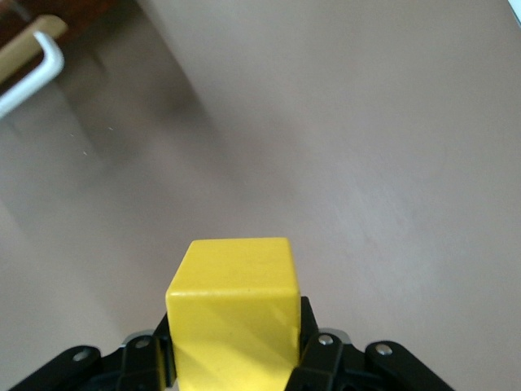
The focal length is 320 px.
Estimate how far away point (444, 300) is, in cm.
42.2
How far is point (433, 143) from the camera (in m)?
0.40
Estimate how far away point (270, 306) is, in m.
0.12
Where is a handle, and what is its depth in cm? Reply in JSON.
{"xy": [51, 65], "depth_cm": 30.2}
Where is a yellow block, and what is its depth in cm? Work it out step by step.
Position in the image: (234, 295)
Edge pixels: (168, 314), (299, 314)
Size in the image = 299 - 168 = 131 px
Real size ≈ 5.0 cm
Depth = focal length · real size / size in the image = 320 · 5.0 / 131 = 12.2 cm
